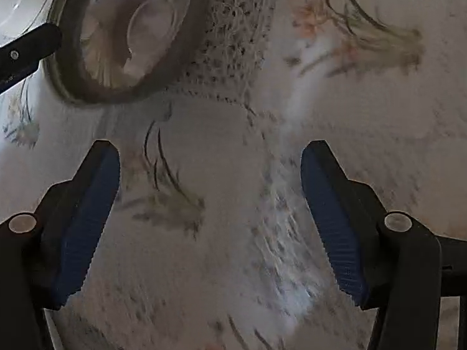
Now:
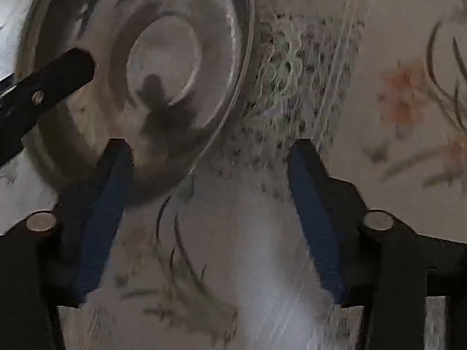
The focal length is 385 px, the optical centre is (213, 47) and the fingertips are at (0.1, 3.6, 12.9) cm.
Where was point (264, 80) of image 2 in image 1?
[218, 25]
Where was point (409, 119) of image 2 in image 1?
[313, 34]
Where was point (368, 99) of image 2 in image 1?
[285, 26]
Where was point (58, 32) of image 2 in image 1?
[75, 9]
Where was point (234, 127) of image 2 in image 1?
[197, 60]
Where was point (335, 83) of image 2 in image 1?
[264, 19]
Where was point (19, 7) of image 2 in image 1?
[42, 10]
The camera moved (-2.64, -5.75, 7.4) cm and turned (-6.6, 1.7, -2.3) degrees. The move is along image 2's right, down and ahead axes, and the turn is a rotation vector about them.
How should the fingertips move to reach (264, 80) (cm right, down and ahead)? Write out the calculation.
In image 1: (218, 25)
Lens distortion: small
With the camera's turn undone = (218, 25) rotated by (6.6, -1.7, 2.3) degrees = (208, -20)
Disparity in y = -20 - 80 = -100 px
Pixels from centre = -20 - 47 = -67 px
Depth = (focal length * move down - pixels from centre * move ahead) / disparity = (385 * (-5.75) - (-67) * 7.4) / (-100) = (-2213.75 - (-495.8)) / (-100) = -1717.95 / (-100) = 17.2 cm
Right of the camera = (x - centre x) * depth / focal length = (264 - 213) * 17.2 / 385 = 2.3 cm
Down from the camera = (y - centre y) * depth / focal length = (80 - 47) * 17.2 / 385 = 1.5 cm
Offset = (right, down, depth) - fingertips = (2.3, 1.5, 17.2) - (0.1, 3.6, 12.9) = (2.2, -2.1, 4.3) cm
Between the fingers? no
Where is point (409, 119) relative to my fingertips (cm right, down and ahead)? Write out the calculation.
In image 1: (313, 34)
Lens distortion: large, but it mostly cancels out here
With the camera's turn undone = (313, 34) rotated by (6.6, -1.7, 2.3) degrees = (303, -7)
Disparity in y = -7 - 119 = -126 px
Pixels from centre = -7 - 47 = -54 px
Depth = (focal length * move down - pixels from centre * move ahead) / disparity = (385 * (-5.75) - (-54) * 7.4) / (-126) = (-2213.75 - (-399.6)) / (-126) = -1814.15 / (-126) = 14.4 cm
Right of the camera: about 8.2 cm
Down from the camera: about 3.0 cm
Offset = (right, down, depth) - fingertips = (8.2, 3.0, 14.4) - (0.1, 3.6, 12.9) = (8.1, -0.6, 1.5) cm
Between the fingers? no
